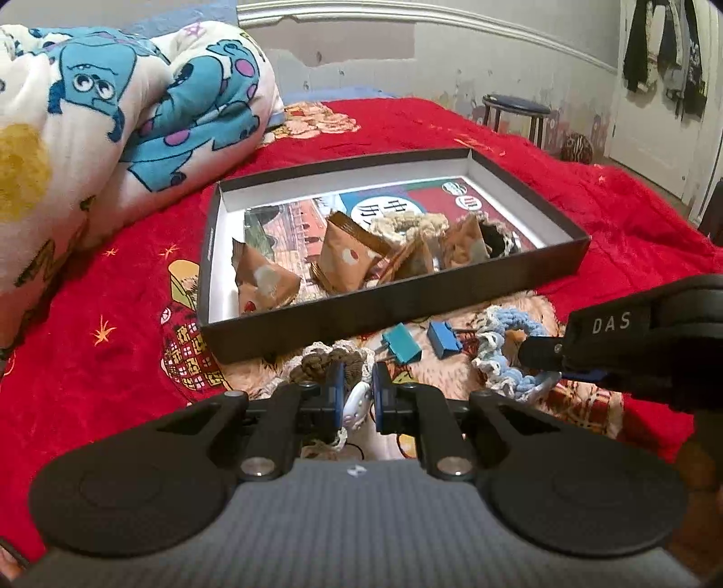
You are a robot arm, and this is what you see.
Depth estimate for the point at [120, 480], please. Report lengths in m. About 0.045 meters.
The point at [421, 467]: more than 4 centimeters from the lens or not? Yes.
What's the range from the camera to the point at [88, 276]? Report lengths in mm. About 270 millimeters.
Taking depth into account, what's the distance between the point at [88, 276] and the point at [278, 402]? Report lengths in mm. About 321 millimeters.
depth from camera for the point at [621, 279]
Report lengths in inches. About 10.1 inches.
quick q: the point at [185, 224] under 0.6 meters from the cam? Yes.
